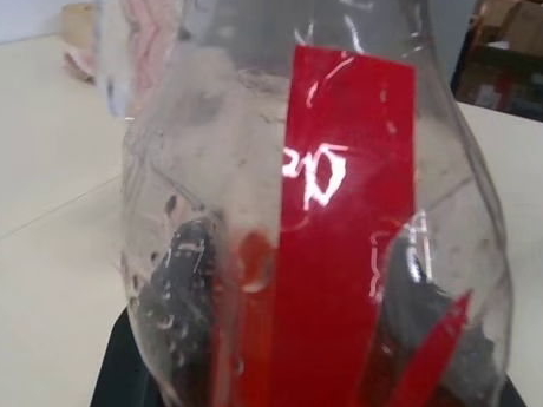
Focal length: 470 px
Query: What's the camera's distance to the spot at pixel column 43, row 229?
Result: Approx. 12.0 in.
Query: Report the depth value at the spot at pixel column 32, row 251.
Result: Approx. 11.2 in.
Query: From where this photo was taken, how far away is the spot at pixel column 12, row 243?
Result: Approx. 11.3 in.
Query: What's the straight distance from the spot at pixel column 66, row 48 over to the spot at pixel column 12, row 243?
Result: Approx. 17.0 in.
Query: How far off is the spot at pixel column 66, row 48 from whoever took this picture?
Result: Approx. 24.6 in.
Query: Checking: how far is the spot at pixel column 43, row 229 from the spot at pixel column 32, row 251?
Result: Approx. 0.9 in.
